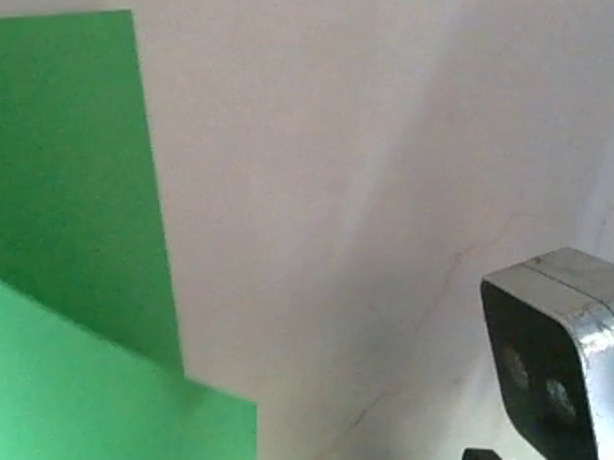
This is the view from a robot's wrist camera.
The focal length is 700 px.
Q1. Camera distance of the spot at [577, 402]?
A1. About 136mm

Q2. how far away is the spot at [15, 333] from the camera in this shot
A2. About 111mm

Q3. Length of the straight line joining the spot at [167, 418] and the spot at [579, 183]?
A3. About 205mm

